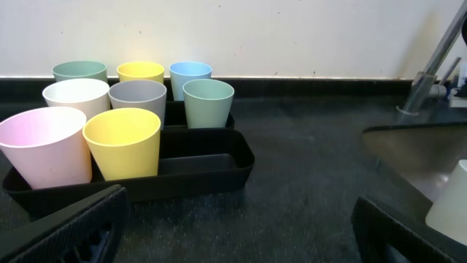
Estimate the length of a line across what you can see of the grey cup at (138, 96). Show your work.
Real size ≈ 8.0 cm
Endpoints: (112, 85), (165, 107)
Size in pixels = √((165 − 112)² + (107 − 85)²) = 57 px
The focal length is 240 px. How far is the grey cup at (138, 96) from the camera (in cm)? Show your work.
Distance = focal length × real size ÷ size in pixels = 240 × 8.0 ÷ 57 = 33.7 cm
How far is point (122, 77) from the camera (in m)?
0.38
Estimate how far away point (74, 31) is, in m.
0.40
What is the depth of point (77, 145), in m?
0.24
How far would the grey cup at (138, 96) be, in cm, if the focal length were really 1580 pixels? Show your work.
Distance = focal length × real size ÷ size in pixels = 1580 × 8.0 ÷ 57 = 221.8 cm
